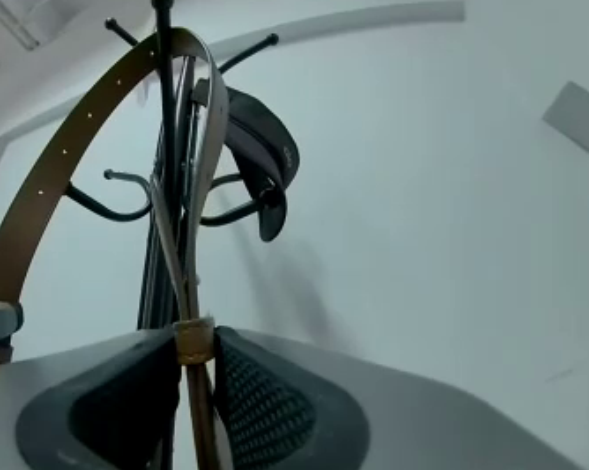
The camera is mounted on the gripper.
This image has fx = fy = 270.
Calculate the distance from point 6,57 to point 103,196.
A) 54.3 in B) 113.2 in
B
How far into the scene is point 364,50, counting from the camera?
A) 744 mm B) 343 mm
A
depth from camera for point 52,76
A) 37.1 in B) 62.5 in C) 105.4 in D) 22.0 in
A
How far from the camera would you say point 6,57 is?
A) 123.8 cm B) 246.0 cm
A
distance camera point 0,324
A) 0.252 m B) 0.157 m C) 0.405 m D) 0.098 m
D
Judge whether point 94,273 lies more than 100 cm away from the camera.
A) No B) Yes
A
